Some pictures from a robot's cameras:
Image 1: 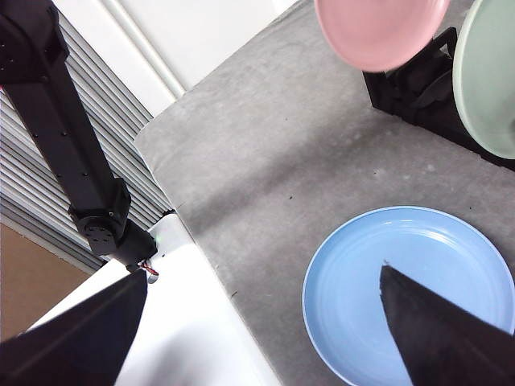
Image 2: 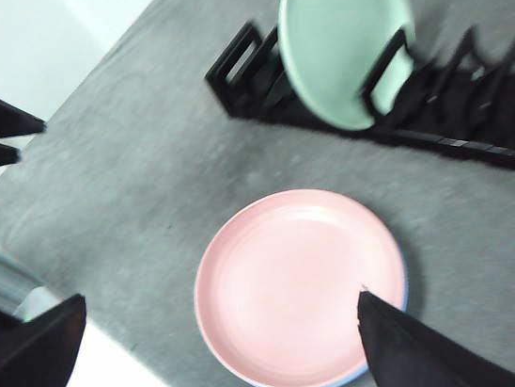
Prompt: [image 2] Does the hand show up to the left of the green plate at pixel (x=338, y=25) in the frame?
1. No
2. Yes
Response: 2. Yes

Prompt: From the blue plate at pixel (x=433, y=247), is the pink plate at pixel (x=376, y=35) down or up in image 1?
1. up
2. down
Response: 1. up

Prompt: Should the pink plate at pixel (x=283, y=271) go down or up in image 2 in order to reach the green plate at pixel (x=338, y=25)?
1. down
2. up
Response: 2. up

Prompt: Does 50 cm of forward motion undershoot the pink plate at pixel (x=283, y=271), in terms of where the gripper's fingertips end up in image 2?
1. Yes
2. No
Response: 2. No

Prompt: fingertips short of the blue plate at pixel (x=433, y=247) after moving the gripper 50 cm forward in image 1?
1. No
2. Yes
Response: 1. No

